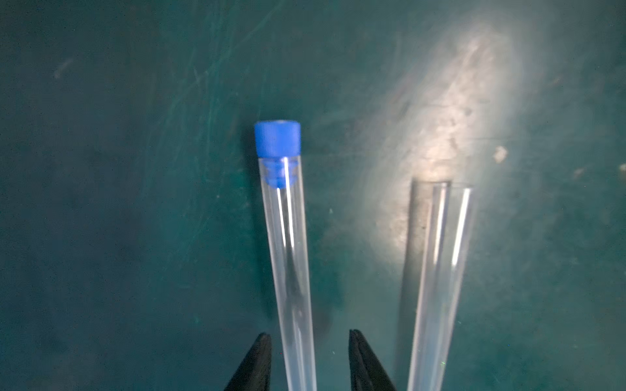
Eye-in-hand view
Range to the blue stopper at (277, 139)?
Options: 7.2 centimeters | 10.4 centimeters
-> 7.2 centimeters
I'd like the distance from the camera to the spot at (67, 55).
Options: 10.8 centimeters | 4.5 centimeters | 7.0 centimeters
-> 7.0 centimeters
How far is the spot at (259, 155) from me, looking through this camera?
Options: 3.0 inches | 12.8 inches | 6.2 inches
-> 3.0 inches
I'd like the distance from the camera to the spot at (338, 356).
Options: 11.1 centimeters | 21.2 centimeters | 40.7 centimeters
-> 11.1 centimeters
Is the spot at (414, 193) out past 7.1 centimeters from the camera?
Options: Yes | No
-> Yes
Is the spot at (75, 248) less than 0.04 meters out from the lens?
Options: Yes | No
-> No
